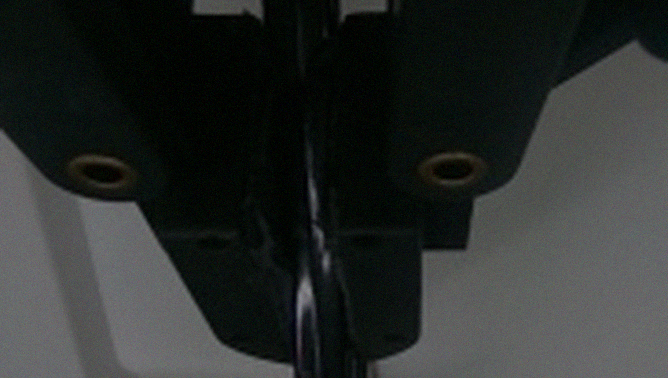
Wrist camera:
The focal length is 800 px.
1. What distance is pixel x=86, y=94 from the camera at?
Approx. 2.7 inches.
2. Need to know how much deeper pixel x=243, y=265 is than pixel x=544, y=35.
Approx. 1.0 inches.
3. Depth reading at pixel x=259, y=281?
Approx. 3.6 inches.
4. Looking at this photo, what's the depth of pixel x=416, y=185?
Approx. 3.1 inches.
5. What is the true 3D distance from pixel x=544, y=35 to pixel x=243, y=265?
Approx. 1.7 inches.
